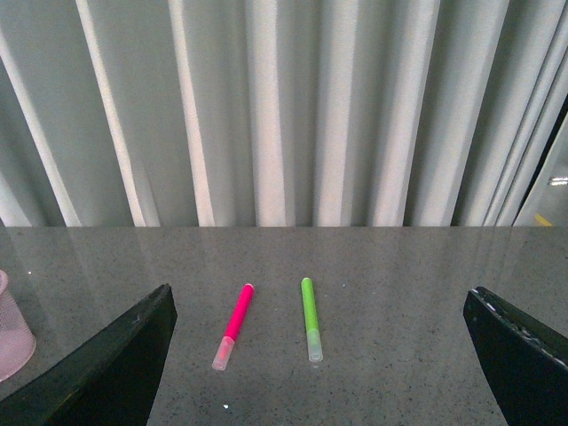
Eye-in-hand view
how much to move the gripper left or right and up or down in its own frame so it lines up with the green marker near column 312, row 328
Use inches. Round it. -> It's 1 in to the right and 10 in down in the gripper's frame.
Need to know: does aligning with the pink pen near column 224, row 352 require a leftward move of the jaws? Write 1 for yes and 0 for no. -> 1
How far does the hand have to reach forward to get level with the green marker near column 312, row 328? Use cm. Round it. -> Roughly 23 cm ahead of the tips.
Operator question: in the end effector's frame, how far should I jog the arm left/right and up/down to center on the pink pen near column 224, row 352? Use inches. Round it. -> The sideways and vertical offset from the gripper's axis to the pink pen near column 224, row 352 is 3 in to the left and 10 in down.
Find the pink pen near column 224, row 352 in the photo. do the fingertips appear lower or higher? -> In the photo, the fingertips appear higher than the pink pen near column 224, row 352.
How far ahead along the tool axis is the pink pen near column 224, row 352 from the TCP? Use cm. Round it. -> That'd be 19 cm.
